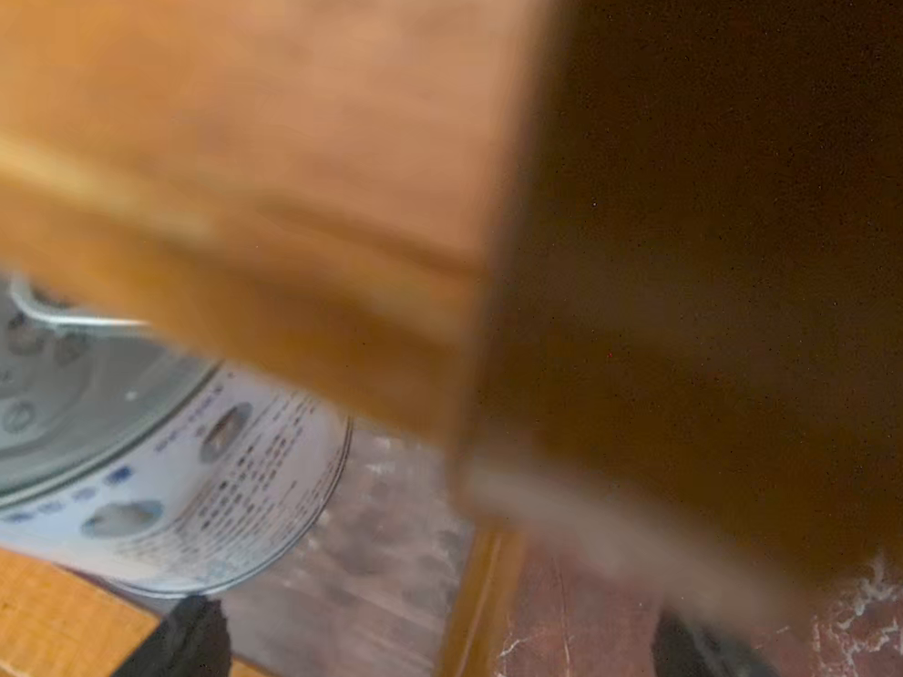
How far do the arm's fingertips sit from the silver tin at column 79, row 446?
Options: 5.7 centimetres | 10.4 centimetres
5.7 centimetres
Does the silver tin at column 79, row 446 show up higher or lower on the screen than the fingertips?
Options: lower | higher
higher
